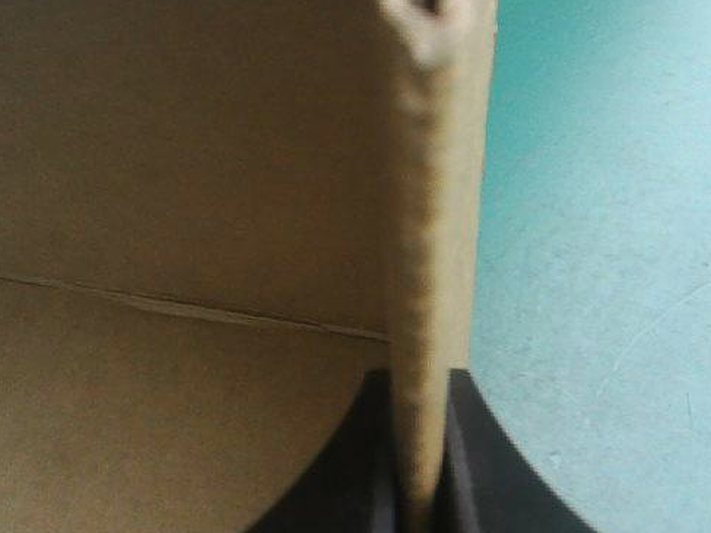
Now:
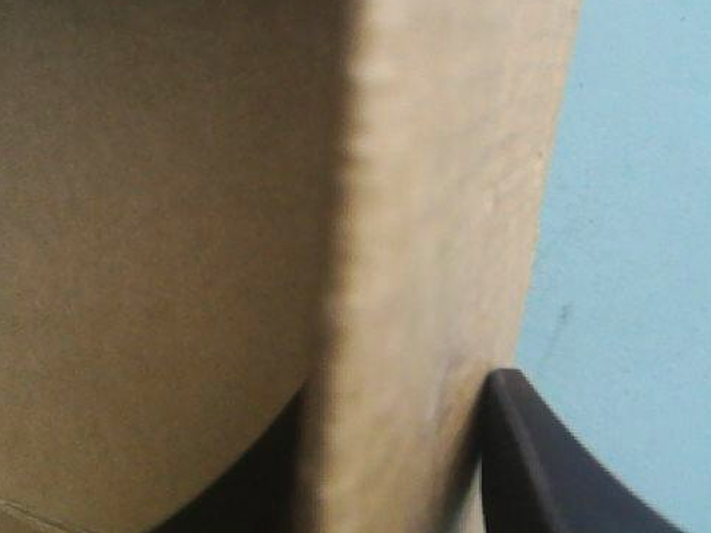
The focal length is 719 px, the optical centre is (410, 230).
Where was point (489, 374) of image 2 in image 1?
on the gripper
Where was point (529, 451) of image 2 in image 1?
on the gripper
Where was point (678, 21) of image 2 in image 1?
out of view
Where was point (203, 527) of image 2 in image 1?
on the gripper
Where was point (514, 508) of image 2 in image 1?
on the gripper
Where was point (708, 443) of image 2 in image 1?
out of view
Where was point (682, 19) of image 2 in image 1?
out of view
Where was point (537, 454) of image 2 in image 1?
on the gripper
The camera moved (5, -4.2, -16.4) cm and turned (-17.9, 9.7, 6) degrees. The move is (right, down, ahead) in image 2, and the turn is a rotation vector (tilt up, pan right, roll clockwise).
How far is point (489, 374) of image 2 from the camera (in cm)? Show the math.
In image 1: it moves with the camera, so can't triangulate
Depth: about 11.7 cm
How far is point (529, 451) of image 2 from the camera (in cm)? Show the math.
In image 1: it moves with the camera, so can't triangulate
Depth: about 9.1 cm
